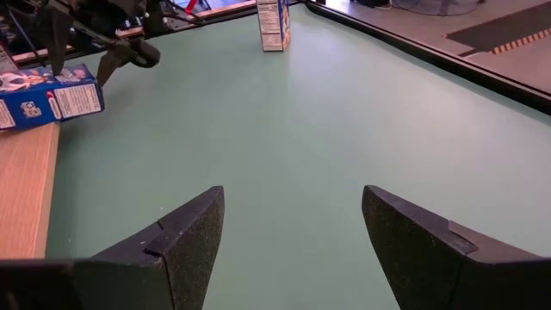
The image puts the blue cereal box at <45, 98> at a depth of 32.8 cm.
Measured against the claw, the blue cereal box at <45, 98> lies left.
